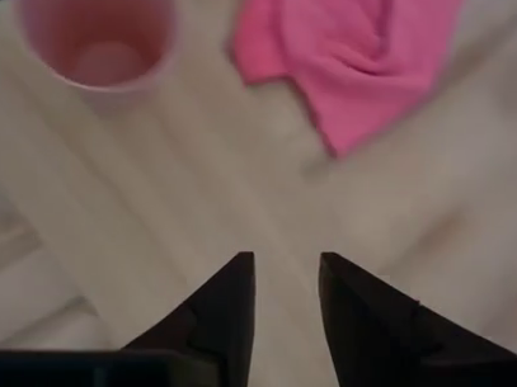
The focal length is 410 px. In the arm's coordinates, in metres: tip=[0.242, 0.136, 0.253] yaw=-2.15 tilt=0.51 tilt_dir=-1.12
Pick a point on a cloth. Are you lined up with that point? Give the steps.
Cloth: pixel (344, 32)
Going straight down, the gripper lands at: (186, 250)
Error right in the picture ≈ 0.150 m
Error up in the picture ≈ 0.207 m
Picture right, in the arm's axes = (cos(yaw), sin(yaw)) = (cos(-2.15), sin(-2.15)) = (-0.547, -0.837)
Picture up, in the arm's axes = (-sin(yaw), cos(yaw)) = (0.837, -0.547)
Move = error right · picture right + error up · picture up = 0.150 · (-0.547, -0.837) + 0.207 · (0.837, -0.547) = (0.091, -0.239) m
New position = tip + move = (0.242, 0.136) + (0.091, -0.239) = (0.333, -0.103) m
Distance to move = √(0.091² + (-0.239)²) = 0.256 m
Lined up (within 0.02 m)? 0.256 ≥ 0.02, so no
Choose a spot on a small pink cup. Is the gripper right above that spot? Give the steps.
Small pink cup: pixel (99, 22)
Going straight down, the gripper lands at: (186, 250)
Error right in the picture ≈ -0.065 m
Error up in the picture ≈ 0.156 m
Picture right, in the arm's axes = (cos(yaw), sin(yaw)) = (cos(-2.15), sin(-2.15)) = (-0.547, -0.837)
Picture up, in the arm's axes = (-sin(yaw), cos(yaw)) = (0.837, -0.547)
Move = error right · picture right + error up · picture up = -0.065 · (-0.547, -0.837) + 0.156 · (0.837, -0.547) = (0.166, -0.031) m
New position = tip + move = (0.242, 0.136) + (0.166, -0.031) = (0.408, 0.105) m
Distance to move = √(0.166² + (-0.031)²) = 0.169 m
Lined up (within 0.02 m)? 0.169 ≥ 0.02, so no
